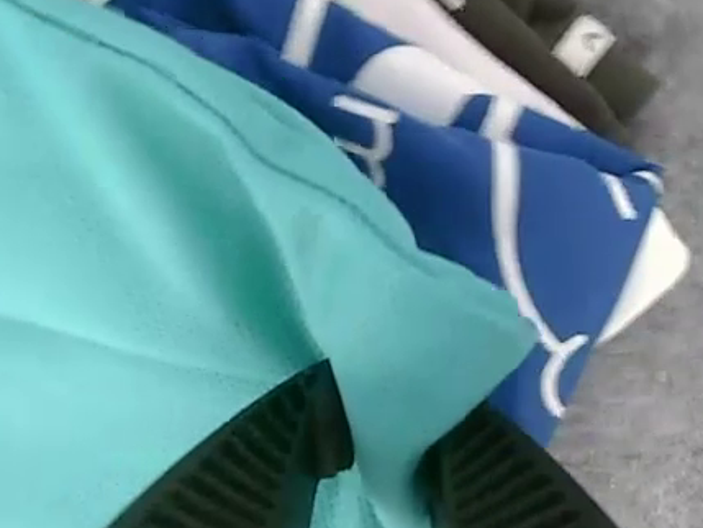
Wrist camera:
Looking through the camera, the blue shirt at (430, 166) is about 16 cm away.
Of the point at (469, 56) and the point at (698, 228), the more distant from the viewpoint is the point at (698, 228).
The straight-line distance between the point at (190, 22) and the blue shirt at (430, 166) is 6 cm.
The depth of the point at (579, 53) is 18 cm.
